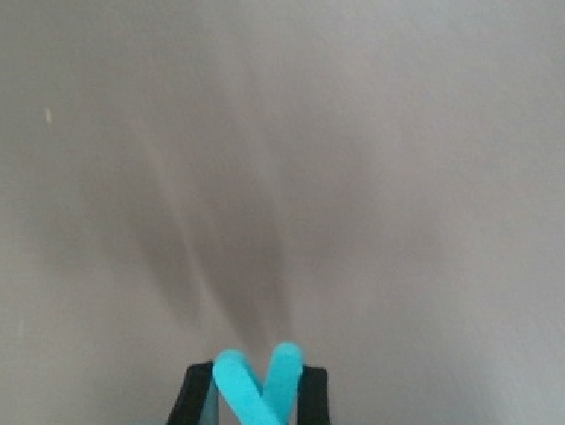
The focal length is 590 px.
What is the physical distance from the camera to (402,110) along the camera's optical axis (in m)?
0.174

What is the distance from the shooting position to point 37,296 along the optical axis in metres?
0.197

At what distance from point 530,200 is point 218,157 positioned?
96 millimetres

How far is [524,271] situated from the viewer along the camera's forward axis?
17.9 cm

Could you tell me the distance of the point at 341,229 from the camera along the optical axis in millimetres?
182

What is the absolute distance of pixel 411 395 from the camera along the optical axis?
18.9 cm

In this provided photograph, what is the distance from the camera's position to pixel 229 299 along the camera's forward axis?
0.190 metres

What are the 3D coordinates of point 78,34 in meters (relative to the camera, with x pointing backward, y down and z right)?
(-0.181, -0.055, -0.063)

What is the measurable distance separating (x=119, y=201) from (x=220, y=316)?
0.159 feet

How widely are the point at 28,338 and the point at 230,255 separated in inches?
2.98

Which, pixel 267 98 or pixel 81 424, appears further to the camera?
pixel 81 424

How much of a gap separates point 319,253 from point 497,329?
0.060 m

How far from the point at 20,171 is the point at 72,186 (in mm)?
18

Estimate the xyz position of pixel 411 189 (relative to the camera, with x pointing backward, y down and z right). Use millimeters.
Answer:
(-178, -7, 39)

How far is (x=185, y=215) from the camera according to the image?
0.187m

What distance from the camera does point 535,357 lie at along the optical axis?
0.600 feet

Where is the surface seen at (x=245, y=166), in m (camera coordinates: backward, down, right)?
(-0.182, -0.014, -0.011)

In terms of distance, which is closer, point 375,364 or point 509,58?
point 509,58

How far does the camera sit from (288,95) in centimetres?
17.7

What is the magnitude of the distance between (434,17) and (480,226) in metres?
0.064

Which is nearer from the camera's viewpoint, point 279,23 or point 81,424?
point 279,23
